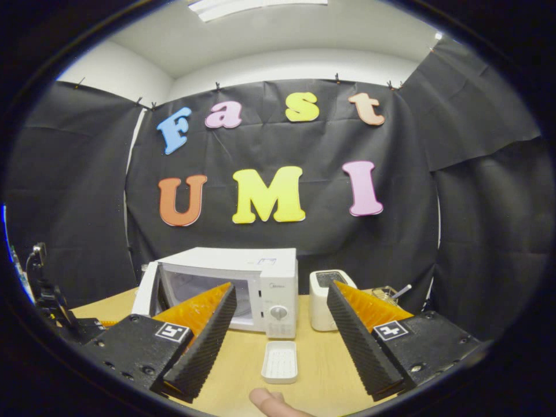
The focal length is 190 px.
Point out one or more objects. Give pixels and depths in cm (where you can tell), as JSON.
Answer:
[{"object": "wooden table", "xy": [243, 370]}, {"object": "white microwave", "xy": [249, 271], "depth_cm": 43.3}, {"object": "white rectangular dish", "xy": [280, 362]}, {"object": "small white appliance", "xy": [324, 295]}]

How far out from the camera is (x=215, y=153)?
37.49 inches

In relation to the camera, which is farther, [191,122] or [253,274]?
[191,122]

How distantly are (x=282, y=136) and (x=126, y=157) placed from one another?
0.965m

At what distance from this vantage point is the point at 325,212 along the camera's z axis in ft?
2.817

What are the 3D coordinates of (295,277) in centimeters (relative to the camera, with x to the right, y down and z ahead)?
(4.3, 18.9, 41.9)

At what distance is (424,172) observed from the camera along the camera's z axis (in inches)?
30.36

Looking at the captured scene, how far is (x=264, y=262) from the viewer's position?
1.663 feet

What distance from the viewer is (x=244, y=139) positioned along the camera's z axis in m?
0.948

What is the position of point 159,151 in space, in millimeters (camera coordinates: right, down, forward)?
(-733, -408, 939)

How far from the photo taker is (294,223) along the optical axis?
875 millimetres

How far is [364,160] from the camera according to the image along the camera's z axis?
0.857 m

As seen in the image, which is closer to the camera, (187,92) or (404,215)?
(404,215)

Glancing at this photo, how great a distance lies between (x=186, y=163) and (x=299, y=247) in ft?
2.632

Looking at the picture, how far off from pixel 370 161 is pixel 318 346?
36.23 inches

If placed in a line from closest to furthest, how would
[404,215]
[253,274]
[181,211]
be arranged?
[253,274], [404,215], [181,211]

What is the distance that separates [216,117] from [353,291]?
1.182 meters

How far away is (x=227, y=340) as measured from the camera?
1.275 ft
